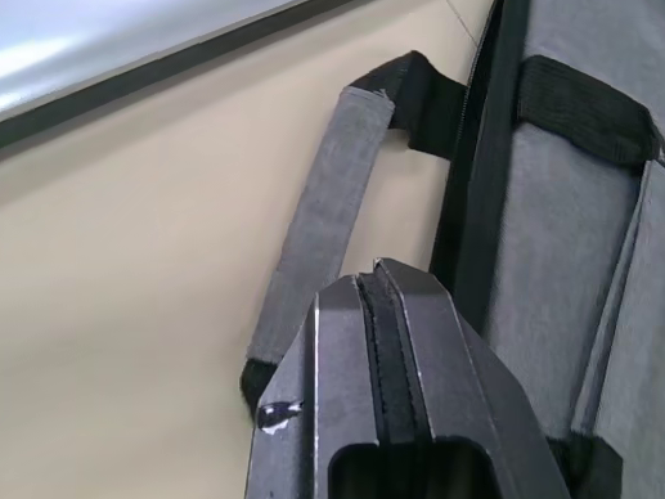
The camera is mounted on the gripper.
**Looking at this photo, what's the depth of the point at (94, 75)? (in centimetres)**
13.9 centimetres

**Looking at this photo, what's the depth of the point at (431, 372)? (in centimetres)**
6.3 centimetres

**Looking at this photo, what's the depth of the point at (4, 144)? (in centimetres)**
13.7 centimetres

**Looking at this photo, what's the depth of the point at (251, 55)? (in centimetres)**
17.9 centimetres

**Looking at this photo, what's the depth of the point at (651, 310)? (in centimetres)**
15.7 centimetres

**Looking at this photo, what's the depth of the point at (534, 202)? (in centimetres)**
15.8 centimetres

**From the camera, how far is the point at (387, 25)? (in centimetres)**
20.5 centimetres

